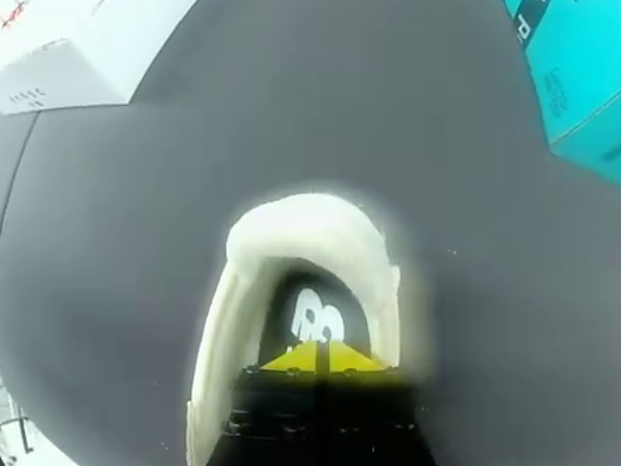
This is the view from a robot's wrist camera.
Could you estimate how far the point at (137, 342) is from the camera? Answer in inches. 7.3 in from the camera.
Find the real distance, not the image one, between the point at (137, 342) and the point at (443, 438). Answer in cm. About 23.5 cm.
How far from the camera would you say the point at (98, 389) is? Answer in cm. Looks like 18.0 cm.
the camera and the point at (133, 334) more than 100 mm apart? yes
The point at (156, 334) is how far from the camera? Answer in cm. Somewhere near 18.5 cm.
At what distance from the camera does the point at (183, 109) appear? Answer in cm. About 21.5 cm from the camera.
